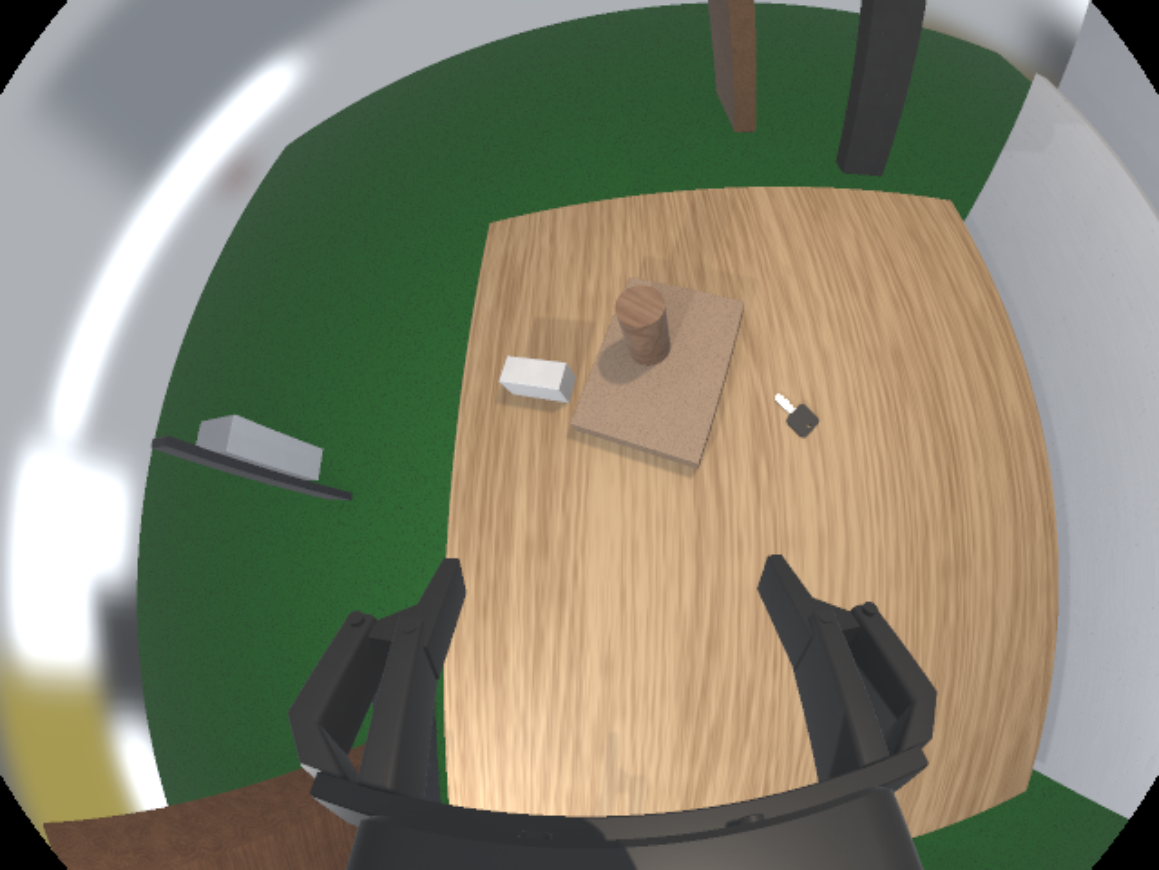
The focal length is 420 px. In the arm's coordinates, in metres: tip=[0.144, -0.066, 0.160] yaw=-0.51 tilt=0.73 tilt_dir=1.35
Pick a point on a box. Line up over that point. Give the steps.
Box: at (667, 388)
Where the gripper would land if lowered straight down: (663, 565)
Gap right in the picture ≈ 0.010 m
Gap up in the picture ≈ 0.151 m
Picture right, in the arm's axes = (cos(yaw), sin(yaw)) = (cos(-0.51), sin(-0.51)) = (0.873, -0.488)
Picture up, in the arm's axes = (-sin(yaw), cos(yaw)) = (0.488, 0.873)
Move = gap right * picture right + gap up * picture up = 0.010 * (0.873, -0.488) + 0.151 * (0.488, 0.873) = (0.082, 0.127) m
Goal = tip + move = (0.144, -0.066) + (0.082, 0.127) = (0.226, 0.061) m
Length of the move = sqrt(0.082^2 + 0.127^2) = 0.151 m
Lined up before the move (within 0.02 m)? 0.151 >= 0.02, so no
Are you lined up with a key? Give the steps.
Key: at (799, 417)
Where the gripper would land if lowered straight down: (663, 565)
Gap right in the picture ≈ 0.131 m
Gap up in the picture ≈ 0.122 m
Picture right, in the arm's axes = (cos(yaw), sin(yaw)) = (cos(-0.51), sin(-0.51)) = (0.873, -0.488)
Picture up, in the arm's axes = (-sin(yaw), cos(yaw)) = (0.488, 0.873)
Move = gap right * picture right + gap up * picture up = 0.131 * (0.873, -0.488) + 0.122 * (0.488, 0.873) = (0.174, 0.043) m
Goal = tip + move = (0.144, -0.066) + (0.174, 0.043) = (0.318, -0.023) m
Length of the move = sqrt(0.174^2 + 0.043^2) = 0.179 m
Lined up (within 0.02 m)? 0.179 >= 0.02, so no
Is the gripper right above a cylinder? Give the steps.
Cylinder: at (643, 325)
Where the gripper would land if lowered straight down: (663, 565)
Gap right in the picture ≈ -0.001 m
Gap up in the picture ≈ 0.177 m
Picture right, in the arm's axes = (cos(yaw), sin(yaw)) = (cos(-0.51), sin(-0.51)) = (0.873, -0.488)
Picture up, in the arm's axes = (-sin(yaw), cos(yaw)) = (0.488, 0.873)
Move = gap right * picture right + gap up * picture up = -0.001 * (0.873, -0.488) + 0.177 * (0.488, 0.873) = (0.086, 0.155) m
Goal = tip + move = (0.144, -0.066) + (0.086, 0.155) = (0.230, 0.089) m
Length of the move = sqrt(0.086^2 + 0.155^2) = 0.177 m
Lined up (within 0.02 m)? 0.177 >= 0.02, so no
